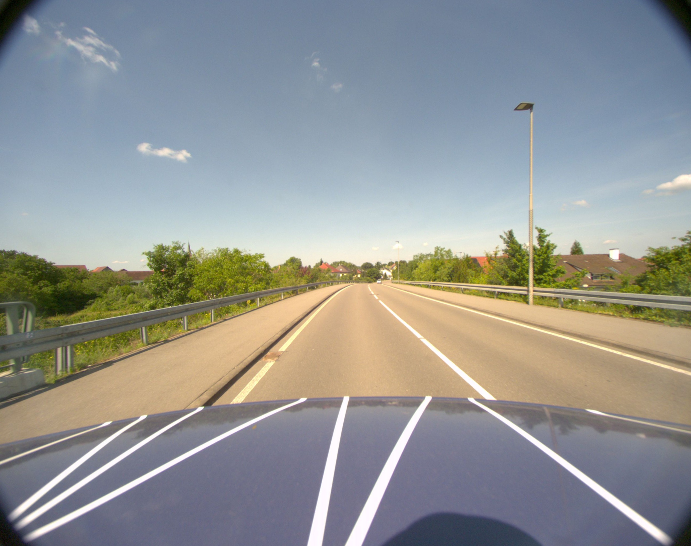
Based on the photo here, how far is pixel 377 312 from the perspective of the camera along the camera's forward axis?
34.6ft

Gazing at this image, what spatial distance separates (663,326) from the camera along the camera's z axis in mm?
5936

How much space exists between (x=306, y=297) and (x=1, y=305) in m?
92.3

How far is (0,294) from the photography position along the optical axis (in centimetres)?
4790

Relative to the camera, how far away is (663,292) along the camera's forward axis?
6.90m

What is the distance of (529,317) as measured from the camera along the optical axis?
26.3ft

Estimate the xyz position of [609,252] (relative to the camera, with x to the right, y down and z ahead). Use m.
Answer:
(33.96, -3.03, 31.44)

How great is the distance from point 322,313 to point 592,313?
31.2 ft

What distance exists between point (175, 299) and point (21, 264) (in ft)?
282

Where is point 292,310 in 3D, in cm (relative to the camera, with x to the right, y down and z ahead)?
(-250, 158, 1120)

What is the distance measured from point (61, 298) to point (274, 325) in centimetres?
9802

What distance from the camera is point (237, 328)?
7.46 meters

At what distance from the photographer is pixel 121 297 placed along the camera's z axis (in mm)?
72172

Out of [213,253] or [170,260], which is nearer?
[170,260]

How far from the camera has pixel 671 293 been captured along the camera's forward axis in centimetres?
676

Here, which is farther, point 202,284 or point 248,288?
point 248,288

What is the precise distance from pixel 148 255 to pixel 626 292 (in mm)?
22390

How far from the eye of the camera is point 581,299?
7839 millimetres

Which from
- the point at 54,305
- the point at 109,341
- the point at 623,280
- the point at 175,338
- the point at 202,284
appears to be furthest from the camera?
the point at 54,305

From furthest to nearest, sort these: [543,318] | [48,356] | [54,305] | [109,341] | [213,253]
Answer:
[54,305], [213,253], [543,318], [109,341], [48,356]

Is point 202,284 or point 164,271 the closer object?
point 202,284

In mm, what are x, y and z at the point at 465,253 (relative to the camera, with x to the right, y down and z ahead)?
(14121, -2705, 28983)

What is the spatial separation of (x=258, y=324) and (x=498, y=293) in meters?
12.7
